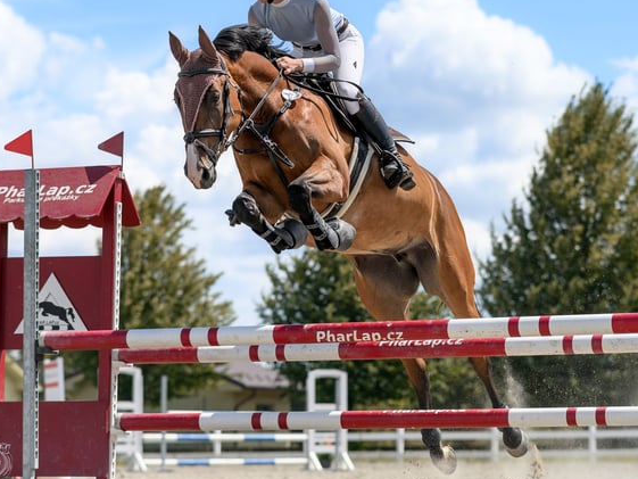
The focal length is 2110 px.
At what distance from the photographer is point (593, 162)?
38457mm

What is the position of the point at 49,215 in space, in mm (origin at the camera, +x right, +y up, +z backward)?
(-1180, 104, -9235)

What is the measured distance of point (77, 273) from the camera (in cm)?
912

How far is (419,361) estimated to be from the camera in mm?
11079

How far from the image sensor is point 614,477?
22.6 m

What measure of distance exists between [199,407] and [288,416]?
56638 mm

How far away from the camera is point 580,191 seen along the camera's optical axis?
3755 centimetres

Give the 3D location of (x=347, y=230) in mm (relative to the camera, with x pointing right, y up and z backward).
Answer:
(124, 40, -9245)

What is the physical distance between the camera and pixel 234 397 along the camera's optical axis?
72234mm

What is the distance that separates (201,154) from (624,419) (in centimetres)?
189

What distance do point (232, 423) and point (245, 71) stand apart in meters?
1.53

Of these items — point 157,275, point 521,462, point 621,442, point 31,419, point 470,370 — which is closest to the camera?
point 31,419

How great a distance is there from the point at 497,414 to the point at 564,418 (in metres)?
0.27

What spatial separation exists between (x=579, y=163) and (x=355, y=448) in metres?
7.40

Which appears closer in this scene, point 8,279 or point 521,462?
point 8,279

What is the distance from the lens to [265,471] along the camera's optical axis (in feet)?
90.4

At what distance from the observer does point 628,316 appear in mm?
7131

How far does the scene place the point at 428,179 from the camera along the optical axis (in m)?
11.0

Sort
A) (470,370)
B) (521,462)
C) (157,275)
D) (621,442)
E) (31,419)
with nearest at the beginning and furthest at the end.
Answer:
(31,419), (521,462), (621,442), (470,370), (157,275)

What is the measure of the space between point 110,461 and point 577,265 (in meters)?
28.2

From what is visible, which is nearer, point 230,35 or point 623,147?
point 230,35

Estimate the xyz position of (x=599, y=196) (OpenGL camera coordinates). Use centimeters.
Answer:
(496, 76, -3734)

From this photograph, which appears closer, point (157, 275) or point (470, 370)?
point (470, 370)
